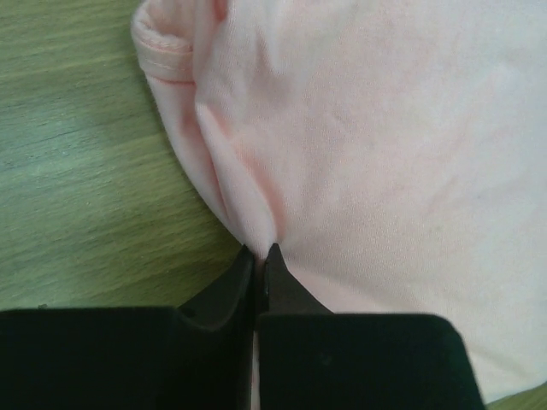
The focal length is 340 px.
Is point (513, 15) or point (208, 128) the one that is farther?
point (513, 15)

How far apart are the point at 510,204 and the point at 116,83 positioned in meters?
0.189

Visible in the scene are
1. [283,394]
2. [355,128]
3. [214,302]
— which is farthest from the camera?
[355,128]

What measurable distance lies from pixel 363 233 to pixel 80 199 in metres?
0.115

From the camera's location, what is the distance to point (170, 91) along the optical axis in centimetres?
12.3

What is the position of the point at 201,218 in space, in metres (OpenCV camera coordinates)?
(-0.032, 0.004, 0.144)

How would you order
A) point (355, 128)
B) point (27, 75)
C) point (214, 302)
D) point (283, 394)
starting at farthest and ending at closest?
point (355, 128) > point (27, 75) > point (214, 302) > point (283, 394)

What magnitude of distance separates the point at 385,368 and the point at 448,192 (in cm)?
14.7

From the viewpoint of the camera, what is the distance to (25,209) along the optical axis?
0.121 metres

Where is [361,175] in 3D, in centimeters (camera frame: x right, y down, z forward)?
(3.7, -1.4, 14.3)

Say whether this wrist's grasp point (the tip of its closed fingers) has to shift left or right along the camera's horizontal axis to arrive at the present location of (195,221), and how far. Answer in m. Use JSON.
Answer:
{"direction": "left", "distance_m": 0.028}

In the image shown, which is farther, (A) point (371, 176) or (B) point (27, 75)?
(A) point (371, 176)

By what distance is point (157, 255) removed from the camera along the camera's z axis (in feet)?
0.463

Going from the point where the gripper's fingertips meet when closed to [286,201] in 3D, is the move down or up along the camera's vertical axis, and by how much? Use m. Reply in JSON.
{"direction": "up", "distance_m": 0.022}

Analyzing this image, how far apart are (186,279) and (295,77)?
9.6 cm

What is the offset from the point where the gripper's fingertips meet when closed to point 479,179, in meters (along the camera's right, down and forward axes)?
(0.106, -0.033, 0.012)

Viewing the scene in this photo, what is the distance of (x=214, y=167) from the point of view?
0.128 metres

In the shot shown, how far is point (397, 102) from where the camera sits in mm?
143

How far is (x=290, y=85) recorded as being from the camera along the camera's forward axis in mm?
129

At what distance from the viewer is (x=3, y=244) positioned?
121 mm

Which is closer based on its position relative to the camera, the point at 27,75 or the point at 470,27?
the point at 27,75

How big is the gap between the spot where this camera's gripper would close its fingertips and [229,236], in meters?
0.016

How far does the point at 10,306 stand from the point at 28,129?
6.7 cm

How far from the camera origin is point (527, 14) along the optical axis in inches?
5.92

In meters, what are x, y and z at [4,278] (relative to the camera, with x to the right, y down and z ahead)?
(-0.101, 0.026, 0.123)

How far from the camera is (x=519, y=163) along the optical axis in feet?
0.549

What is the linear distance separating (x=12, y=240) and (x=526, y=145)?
232 millimetres
